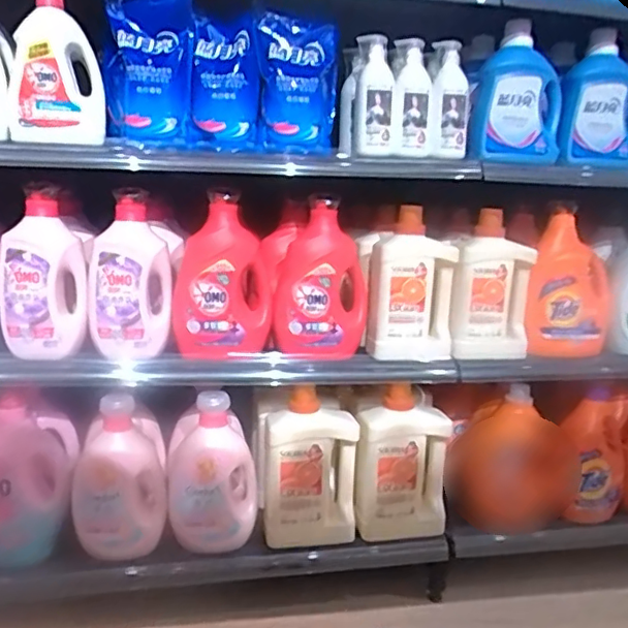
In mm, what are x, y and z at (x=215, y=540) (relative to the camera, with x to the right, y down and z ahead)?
(-195, 450, 1178)

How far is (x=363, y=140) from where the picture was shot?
1141 millimetres

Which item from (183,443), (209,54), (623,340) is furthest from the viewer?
(623,340)

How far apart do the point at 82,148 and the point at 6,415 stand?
50.4 centimetres

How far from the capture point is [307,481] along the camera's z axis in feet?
4.059

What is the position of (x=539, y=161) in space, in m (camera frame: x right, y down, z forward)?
(0.432, -0.291, 1.172)

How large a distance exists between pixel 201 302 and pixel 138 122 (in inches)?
13.06

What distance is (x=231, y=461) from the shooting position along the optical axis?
116.4cm

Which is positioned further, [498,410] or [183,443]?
[498,410]

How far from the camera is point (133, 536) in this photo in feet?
3.764

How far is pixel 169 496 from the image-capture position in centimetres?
119.2

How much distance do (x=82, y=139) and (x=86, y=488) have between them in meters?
0.645

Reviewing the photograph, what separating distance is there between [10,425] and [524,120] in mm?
1132

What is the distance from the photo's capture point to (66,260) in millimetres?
1089

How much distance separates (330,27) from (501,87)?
1.214 feet

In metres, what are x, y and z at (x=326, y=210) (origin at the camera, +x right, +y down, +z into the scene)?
(0.025, -0.202, 1.181)

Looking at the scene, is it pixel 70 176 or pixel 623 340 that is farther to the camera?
pixel 623 340

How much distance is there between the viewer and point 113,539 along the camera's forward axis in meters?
1.143

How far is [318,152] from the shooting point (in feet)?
3.847

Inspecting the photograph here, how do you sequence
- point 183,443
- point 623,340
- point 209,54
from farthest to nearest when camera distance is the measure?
point 623,340
point 183,443
point 209,54

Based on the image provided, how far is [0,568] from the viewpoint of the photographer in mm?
1095

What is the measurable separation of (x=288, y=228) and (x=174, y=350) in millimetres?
342
